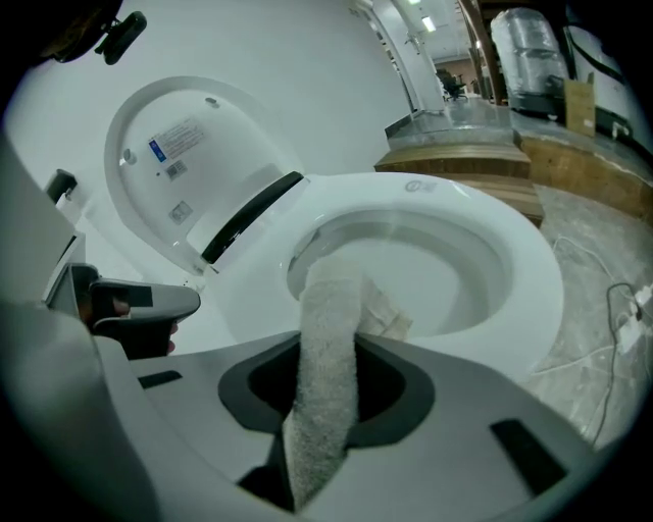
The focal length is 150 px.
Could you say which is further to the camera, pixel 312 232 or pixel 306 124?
pixel 306 124

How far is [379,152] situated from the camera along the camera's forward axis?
1024mm

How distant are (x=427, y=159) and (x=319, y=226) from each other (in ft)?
3.06

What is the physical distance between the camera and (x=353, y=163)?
87.8 centimetres

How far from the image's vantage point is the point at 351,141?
823 millimetres

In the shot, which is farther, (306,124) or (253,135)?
(306,124)

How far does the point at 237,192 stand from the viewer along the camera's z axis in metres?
0.34

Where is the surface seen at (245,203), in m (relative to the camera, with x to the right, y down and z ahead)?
(-0.186, -0.123, 0.314)

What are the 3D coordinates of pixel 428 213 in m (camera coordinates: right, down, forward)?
(0.144, -0.064, 0.195)

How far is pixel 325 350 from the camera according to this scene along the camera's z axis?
0.271 ft

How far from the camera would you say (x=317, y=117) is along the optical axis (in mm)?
640

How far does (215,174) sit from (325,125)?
691 millimetres

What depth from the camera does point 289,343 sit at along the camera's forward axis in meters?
0.08

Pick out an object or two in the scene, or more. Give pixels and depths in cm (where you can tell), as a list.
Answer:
- cloth (329, 317): 9.0 cm
- seat ring (531, 256)

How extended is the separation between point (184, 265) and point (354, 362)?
0.37 m

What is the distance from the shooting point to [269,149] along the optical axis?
36.8 centimetres

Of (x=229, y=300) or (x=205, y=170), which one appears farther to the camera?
(x=205, y=170)

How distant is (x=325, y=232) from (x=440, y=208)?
260 mm
